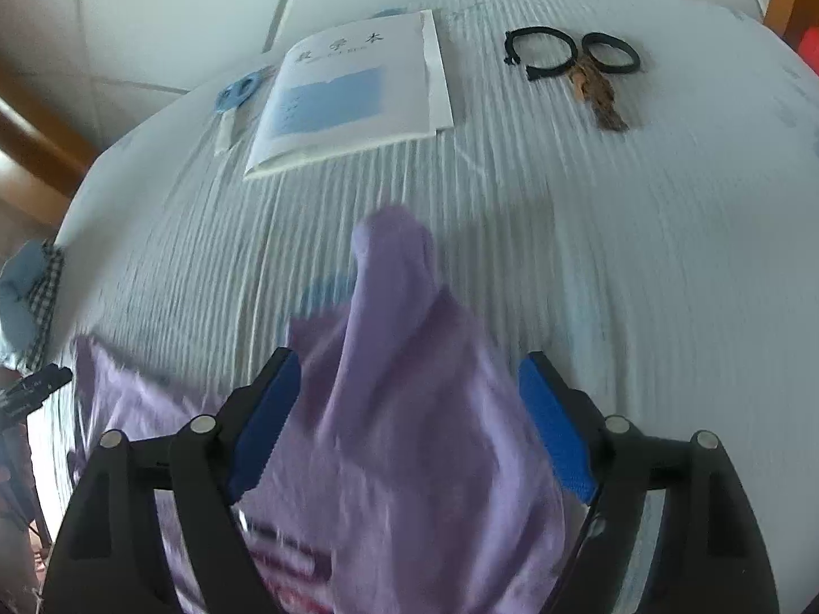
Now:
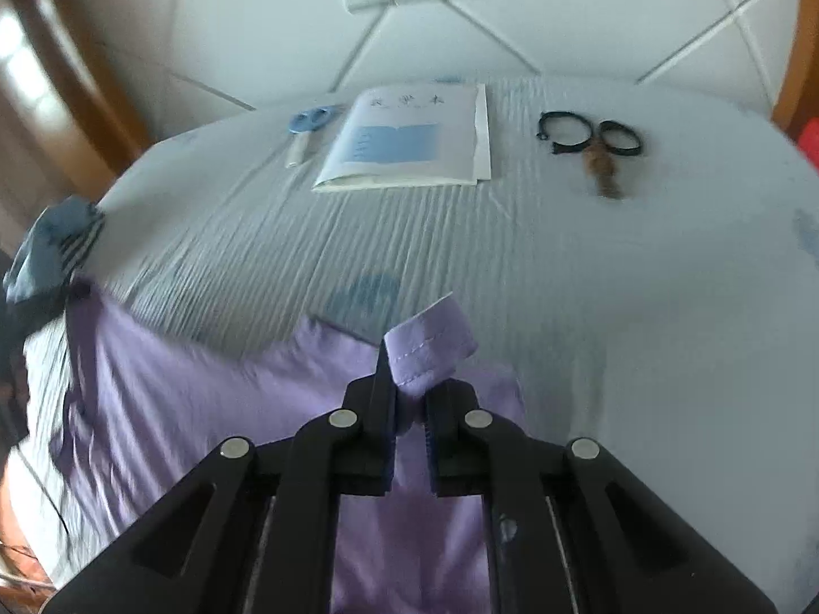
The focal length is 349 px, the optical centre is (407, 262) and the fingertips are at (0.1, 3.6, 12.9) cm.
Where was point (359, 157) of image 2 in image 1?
[289, 127]
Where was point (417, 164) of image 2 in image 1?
[360, 123]
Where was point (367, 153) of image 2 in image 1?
[298, 121]
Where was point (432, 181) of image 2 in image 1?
[380, 141]
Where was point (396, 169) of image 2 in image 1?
[335, 134]
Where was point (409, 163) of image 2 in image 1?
[349, 124]
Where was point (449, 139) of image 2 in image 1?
[395, 82]
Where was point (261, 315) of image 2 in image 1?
[215, 341]
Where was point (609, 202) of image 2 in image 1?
[610, 135]
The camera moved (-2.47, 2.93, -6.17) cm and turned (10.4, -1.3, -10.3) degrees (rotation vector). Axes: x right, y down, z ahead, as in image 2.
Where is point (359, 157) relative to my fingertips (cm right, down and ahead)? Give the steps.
In image 1: (289, 127)
Lens distortion: too large to triangulate
Depth by eye ≈ 34.1 cm
Right of the camera ≈ -4.9 cm
Down from the camera ≈ -10.7 cm
Offset = (right, down, depth) − fingertips = (-4.9, -10.7, 34.1) − (0.1, 3.6, 12.9) = (-5.0, -14.3, 21.2) cm
Would closing now pinch that exact spot? no
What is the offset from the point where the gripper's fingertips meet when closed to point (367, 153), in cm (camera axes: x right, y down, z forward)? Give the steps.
In image 1: (298, 121)
Lens distortion: too large to triangulate
Depth by eye ≈ 34.2 cm
Right of the camera ≈ -4.1 cm
Down from the camera ≈ -11.1 cm
Offset = (right, down, depth) − fingertips = (-4.1, -11.1, 34.2) − (0.1, 3.6, 12.9) = (-4.2, -14.7, 21.3) cm
Would closing now pinch that exact spot? no
